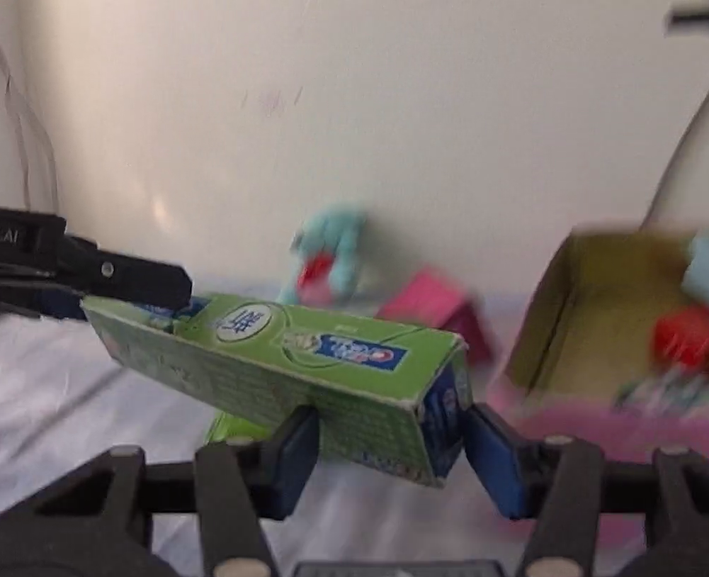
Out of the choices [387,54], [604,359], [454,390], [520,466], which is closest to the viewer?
[520,466]

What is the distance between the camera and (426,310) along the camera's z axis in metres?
0.39

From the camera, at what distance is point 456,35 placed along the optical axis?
17.40 inches

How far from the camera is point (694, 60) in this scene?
0.34 m

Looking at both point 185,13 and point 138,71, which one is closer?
point 185,13

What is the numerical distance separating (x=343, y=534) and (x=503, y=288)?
0.34m

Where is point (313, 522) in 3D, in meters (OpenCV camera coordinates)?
(-0.022, 0.116, 0.245)

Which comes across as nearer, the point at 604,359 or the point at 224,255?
the point at 604,359

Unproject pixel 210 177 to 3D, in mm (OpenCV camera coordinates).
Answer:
(-186, -142, 651)

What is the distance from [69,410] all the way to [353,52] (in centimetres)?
42.9

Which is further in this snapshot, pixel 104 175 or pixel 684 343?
pixel 104 175

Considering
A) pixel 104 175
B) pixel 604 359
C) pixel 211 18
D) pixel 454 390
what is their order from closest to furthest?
pixel 454 390
pixel 604 359
pixel 211 18
pixel 104 175

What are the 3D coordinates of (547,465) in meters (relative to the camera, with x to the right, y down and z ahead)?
(0.037, 0.034, 0.092)

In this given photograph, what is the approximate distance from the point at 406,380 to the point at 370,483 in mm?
166

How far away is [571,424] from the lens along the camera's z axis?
7.18 inches

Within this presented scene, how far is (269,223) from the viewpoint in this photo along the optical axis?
0.63 m

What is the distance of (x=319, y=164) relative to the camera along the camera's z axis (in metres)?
0.56

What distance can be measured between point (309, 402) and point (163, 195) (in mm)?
643

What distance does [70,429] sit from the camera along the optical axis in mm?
367

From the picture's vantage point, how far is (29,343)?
567mm

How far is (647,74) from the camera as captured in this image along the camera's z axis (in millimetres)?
372

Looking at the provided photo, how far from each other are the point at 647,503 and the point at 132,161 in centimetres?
77.5

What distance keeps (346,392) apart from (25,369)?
51.9 centimetres
